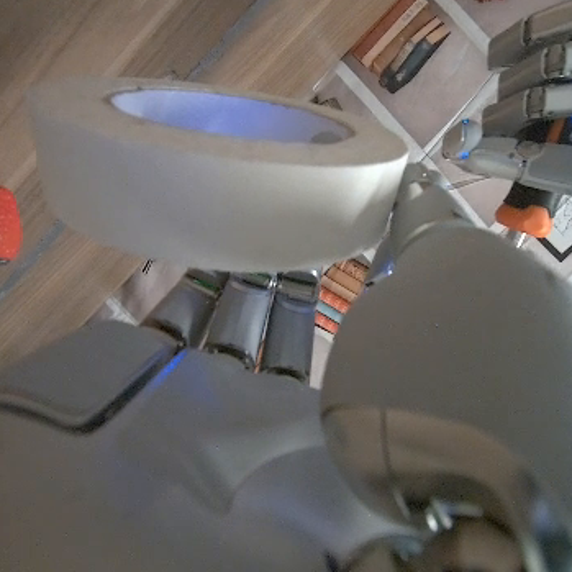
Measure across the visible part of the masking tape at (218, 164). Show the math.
Real size: about 9.0 cm
Edge pixels: (35, 147), (390, 208)
Apparent size = sqrt((390 - 35)^2 + (208 - 147)^2) = 360 px
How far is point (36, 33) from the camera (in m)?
0.19
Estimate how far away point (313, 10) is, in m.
0.39
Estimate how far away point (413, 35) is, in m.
0.55
